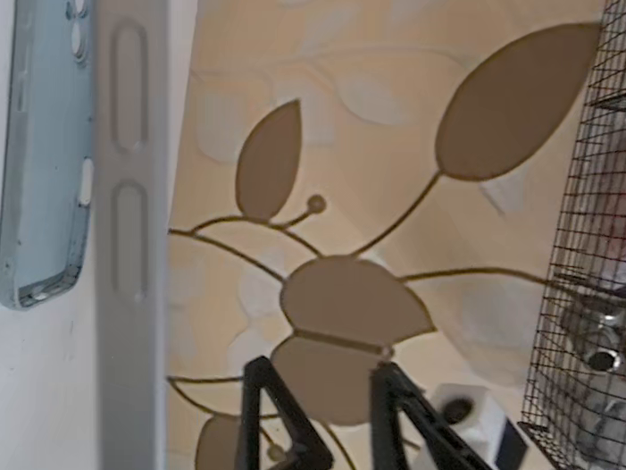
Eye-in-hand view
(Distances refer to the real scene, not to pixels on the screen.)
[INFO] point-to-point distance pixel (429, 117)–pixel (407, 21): 3.2 in.
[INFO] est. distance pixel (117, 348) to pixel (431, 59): 21.8 in.
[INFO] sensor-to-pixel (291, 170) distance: 23.1 in.
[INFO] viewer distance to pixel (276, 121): 23.0 in.
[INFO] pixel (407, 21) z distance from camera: 22.8 in.
